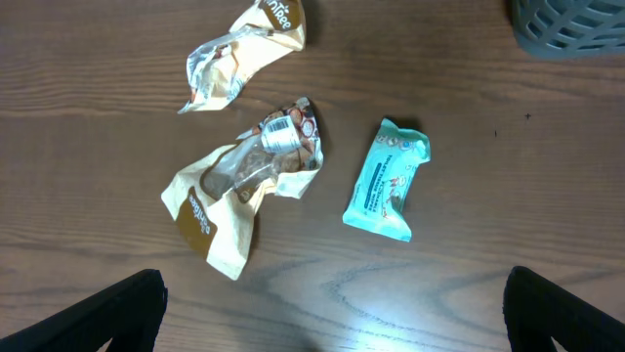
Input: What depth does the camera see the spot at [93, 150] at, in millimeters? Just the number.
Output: 440
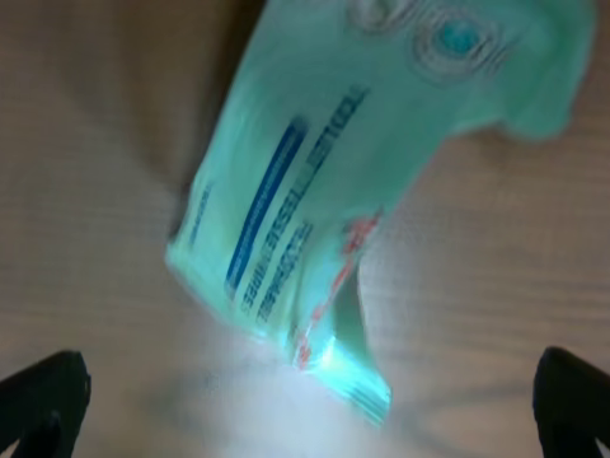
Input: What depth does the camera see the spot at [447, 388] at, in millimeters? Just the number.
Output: 182
